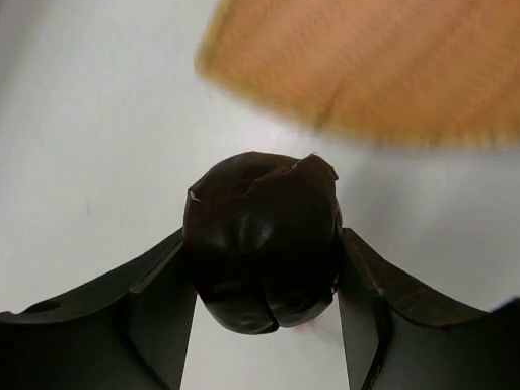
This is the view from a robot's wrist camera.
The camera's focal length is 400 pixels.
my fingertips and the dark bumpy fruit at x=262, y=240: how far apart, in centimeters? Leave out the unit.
4.3
